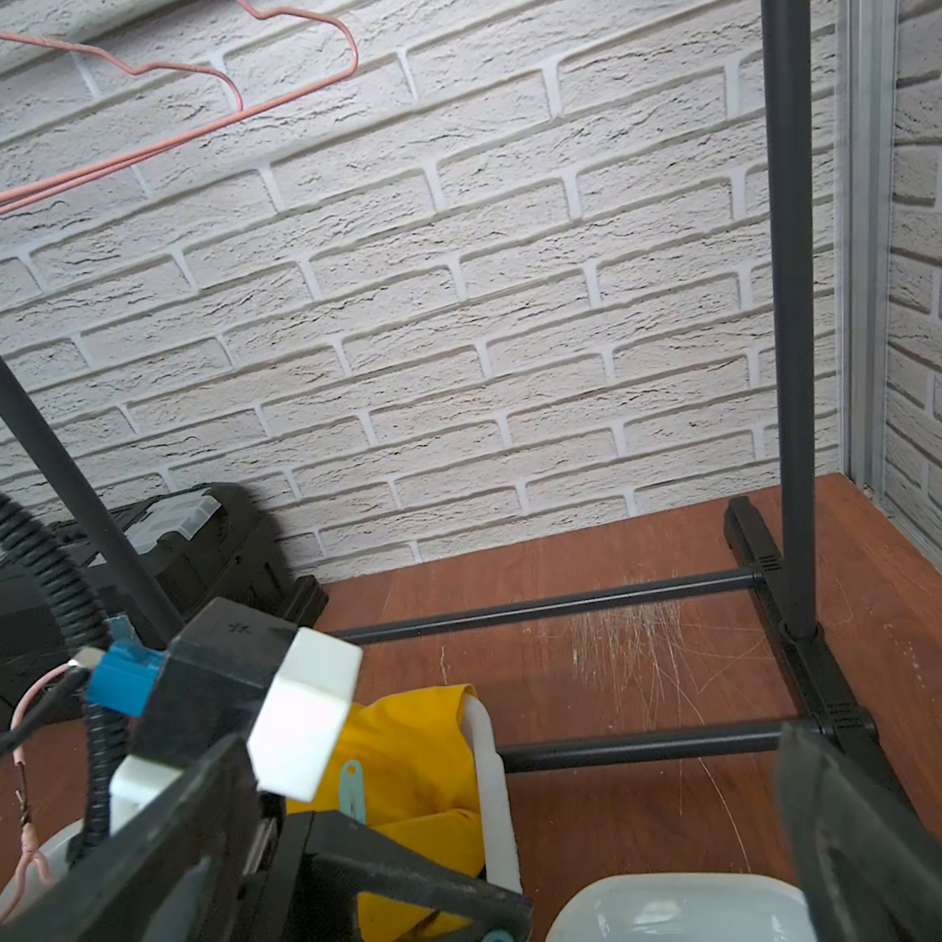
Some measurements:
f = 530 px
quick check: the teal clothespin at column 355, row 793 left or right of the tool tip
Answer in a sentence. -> To line up with the teal clothespin at column 355, row 793, the gripper must shift left.
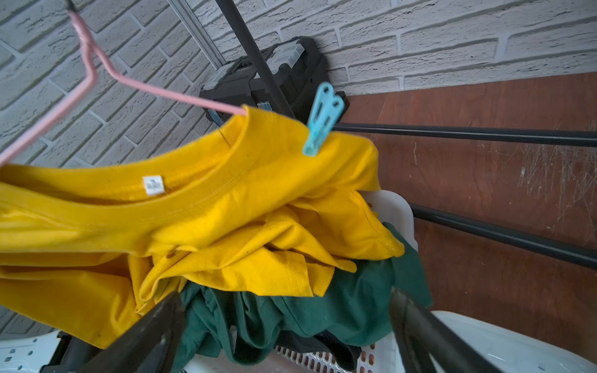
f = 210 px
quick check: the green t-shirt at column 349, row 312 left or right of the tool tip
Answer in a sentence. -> To line up with the green t-shirt at column 349, row 312, the gripper must shift right.
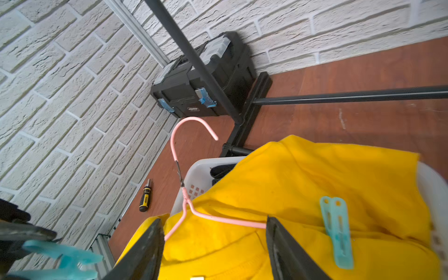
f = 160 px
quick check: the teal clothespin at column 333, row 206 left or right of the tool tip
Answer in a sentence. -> To line up with the teal clothespin at column 333, row 206, the gripper must shift right.
